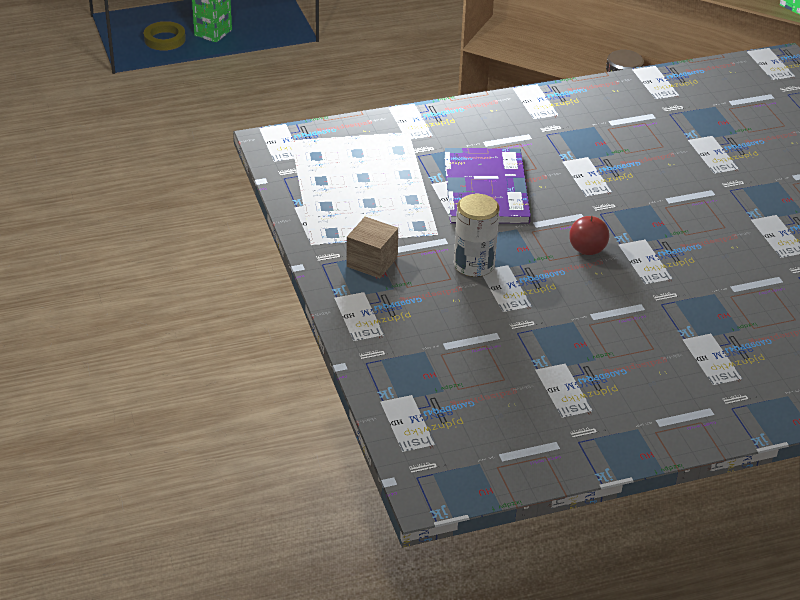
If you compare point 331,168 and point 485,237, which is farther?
point 331,168

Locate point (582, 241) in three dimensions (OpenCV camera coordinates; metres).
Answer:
(0.292, -0.094, 2.533)

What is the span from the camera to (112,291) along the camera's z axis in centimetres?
350.9

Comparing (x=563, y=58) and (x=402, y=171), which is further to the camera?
(x=563, y=58)

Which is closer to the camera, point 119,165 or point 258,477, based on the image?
point 258,477

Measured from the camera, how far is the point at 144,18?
438.0 cm

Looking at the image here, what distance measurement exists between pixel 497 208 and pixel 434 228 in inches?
7.17

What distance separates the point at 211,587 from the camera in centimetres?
288.7

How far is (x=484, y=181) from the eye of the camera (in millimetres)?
2688

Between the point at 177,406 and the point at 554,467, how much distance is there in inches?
48.48

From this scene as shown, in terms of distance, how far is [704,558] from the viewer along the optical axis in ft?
9.739

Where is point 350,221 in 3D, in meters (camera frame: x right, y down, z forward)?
(-0.082, -0.130, 2.619)

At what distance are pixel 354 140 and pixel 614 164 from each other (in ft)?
1.502

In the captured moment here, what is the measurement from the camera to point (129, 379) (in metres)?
3.297

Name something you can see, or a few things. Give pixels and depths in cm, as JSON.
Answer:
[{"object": "cube", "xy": [372, 247], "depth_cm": 247.7}, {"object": "book", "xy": [489, 179], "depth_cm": 269.3}]

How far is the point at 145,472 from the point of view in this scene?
3.099m

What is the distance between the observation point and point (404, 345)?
7.846 ft

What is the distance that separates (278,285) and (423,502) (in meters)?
1.454
